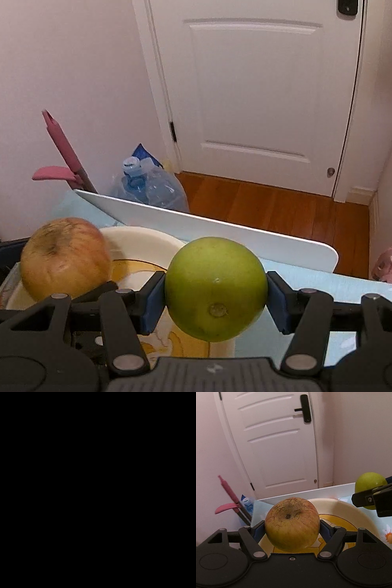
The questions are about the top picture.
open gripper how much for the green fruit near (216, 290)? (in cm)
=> Approximately 4.7 cm.
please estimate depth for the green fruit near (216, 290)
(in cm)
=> Estimated at 11.4 cm.
